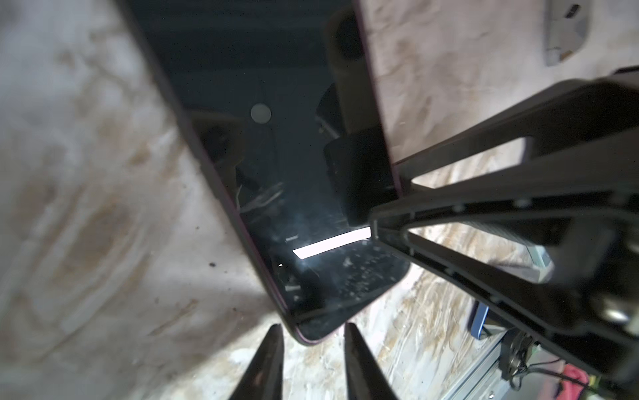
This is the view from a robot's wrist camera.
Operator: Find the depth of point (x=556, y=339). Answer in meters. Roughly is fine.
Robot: It's about 0.07 m away.
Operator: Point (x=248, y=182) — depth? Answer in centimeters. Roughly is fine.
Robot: 8 cm or so.
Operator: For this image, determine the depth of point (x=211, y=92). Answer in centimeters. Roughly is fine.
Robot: 8 cm, roughly.
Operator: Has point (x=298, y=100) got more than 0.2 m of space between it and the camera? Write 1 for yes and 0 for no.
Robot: 0
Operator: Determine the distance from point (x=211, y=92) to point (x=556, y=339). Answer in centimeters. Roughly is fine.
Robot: They're about 13 cm apart.
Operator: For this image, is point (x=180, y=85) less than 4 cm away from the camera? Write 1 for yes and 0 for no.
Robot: 0
